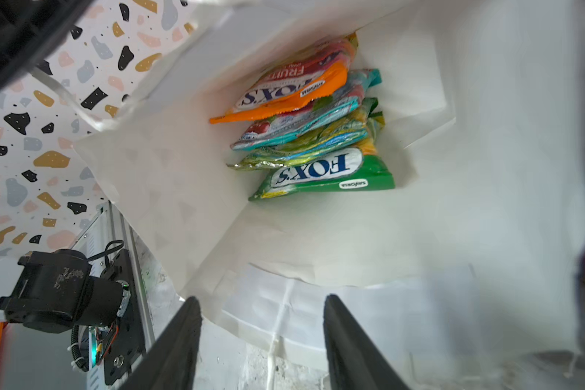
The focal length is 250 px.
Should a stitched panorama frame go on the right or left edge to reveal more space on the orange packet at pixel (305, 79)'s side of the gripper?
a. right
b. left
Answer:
a.
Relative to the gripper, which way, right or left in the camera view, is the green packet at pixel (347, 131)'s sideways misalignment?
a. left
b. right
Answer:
b.
